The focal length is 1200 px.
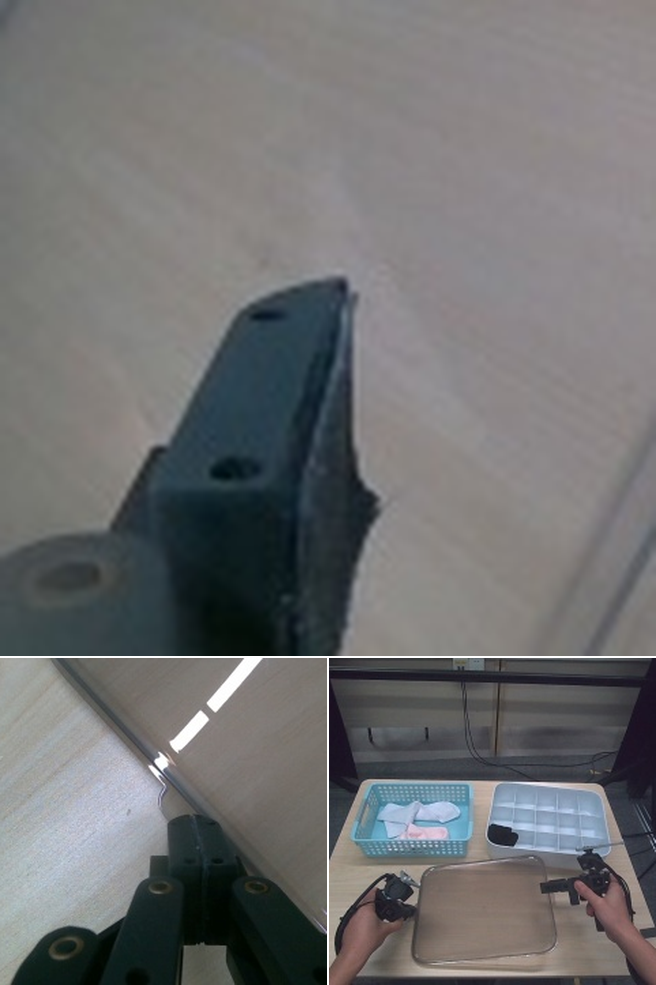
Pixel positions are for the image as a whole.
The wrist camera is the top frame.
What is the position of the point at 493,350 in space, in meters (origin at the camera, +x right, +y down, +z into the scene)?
(0.029, 0.004, 0.208)

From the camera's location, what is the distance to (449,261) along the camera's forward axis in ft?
0.722

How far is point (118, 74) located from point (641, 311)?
173 millimetres

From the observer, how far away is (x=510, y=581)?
194mm

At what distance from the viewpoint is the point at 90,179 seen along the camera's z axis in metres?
0.309

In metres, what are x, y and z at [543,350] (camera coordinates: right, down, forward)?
(0.037, 0.004, 0.201)

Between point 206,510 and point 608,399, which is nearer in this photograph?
point 206,510

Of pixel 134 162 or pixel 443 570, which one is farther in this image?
pixel 134 162

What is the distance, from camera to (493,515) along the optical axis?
0.199 meters

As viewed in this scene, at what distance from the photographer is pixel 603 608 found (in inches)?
7.14

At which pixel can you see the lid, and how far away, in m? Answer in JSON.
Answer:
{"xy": [399, 58], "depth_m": 0.243}

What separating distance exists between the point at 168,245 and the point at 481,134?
88 mm

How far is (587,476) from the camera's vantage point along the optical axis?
0.189m

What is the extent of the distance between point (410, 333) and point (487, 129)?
0.134ft

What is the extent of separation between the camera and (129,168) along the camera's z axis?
29.9 cm

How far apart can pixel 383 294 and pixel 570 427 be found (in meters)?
0.052

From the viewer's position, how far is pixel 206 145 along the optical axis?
0.279 metres

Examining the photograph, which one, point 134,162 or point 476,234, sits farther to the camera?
point 134,162
